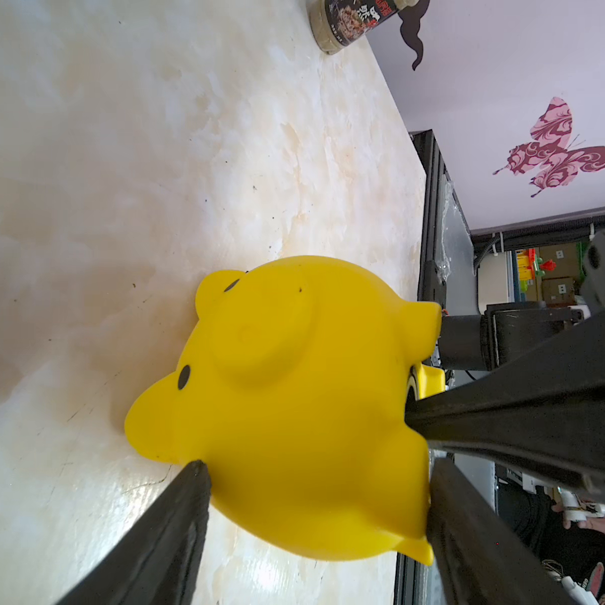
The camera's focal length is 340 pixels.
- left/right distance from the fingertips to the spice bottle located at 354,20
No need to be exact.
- Should be 3 cm to the right.
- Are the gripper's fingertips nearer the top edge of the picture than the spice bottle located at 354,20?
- No.
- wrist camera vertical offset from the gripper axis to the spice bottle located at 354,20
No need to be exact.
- Should be 15 cm up.
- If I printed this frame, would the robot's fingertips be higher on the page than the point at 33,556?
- Yes.
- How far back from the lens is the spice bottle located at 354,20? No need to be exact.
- Looks like 27 cm.
